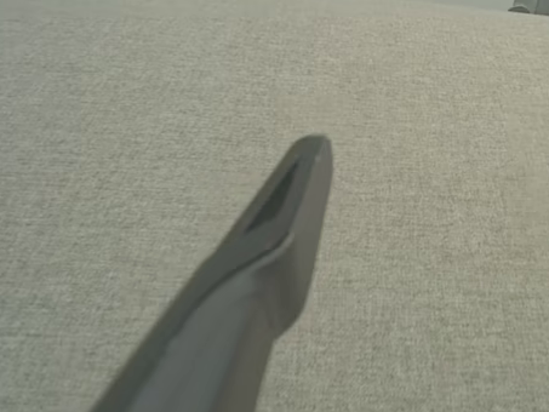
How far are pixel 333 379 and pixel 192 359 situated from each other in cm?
12.5

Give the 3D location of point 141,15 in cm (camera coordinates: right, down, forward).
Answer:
(-7.7, -11.3, 36.3)

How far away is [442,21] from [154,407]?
35.8 centimetres

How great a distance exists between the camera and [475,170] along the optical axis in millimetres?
249

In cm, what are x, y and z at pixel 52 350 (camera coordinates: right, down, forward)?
(-6.3, 4.2, 20.3)

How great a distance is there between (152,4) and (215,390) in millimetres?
343

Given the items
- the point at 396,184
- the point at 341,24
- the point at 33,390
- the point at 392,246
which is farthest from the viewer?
the point at 341,24

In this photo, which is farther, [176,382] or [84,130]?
[84,130]

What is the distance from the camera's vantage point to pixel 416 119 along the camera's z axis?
0.277 meters

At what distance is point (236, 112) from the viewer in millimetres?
283

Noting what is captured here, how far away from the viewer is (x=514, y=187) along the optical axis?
24.0cm

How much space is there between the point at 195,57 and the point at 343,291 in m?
0.168

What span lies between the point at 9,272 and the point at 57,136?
7.1 cm

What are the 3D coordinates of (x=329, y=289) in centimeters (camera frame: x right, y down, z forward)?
(1.9, 2.8, 21.1)

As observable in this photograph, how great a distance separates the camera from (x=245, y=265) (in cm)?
8.1

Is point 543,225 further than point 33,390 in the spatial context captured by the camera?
Yes

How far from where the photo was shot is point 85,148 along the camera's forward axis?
0.268m

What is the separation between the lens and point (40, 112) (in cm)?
28.8

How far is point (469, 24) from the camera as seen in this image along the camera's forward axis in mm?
370

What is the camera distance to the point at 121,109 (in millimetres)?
287

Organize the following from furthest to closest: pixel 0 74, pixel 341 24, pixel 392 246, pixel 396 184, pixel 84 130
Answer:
pixel 341 24 → pixel 0 74 → pixel 84 130 → pixel 396 184 → pixel 392 246

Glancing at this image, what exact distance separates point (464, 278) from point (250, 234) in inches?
5.71

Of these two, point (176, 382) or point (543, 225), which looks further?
point (543, 225)
